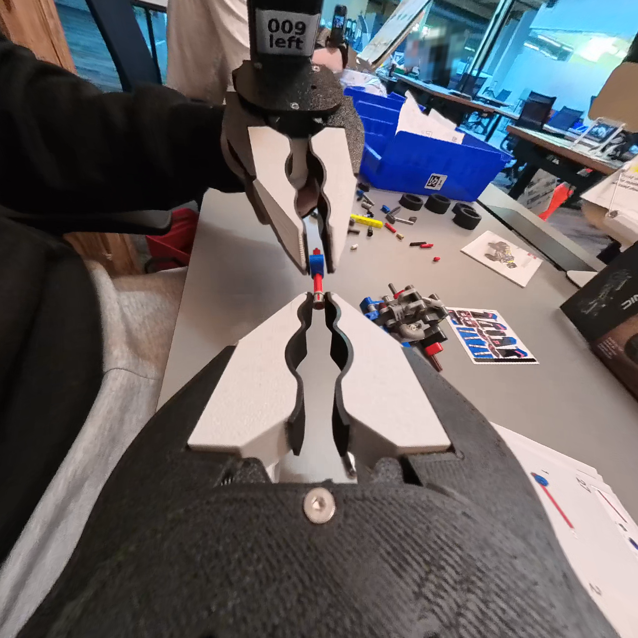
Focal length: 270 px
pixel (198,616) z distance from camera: 4 cm
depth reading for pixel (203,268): 27 cm
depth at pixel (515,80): 493 cm
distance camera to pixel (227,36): 82 cm
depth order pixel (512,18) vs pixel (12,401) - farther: pixel (512,18)
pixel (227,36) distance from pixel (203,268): 101 cm
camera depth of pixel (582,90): 427 cm
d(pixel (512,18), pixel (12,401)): 805 cm
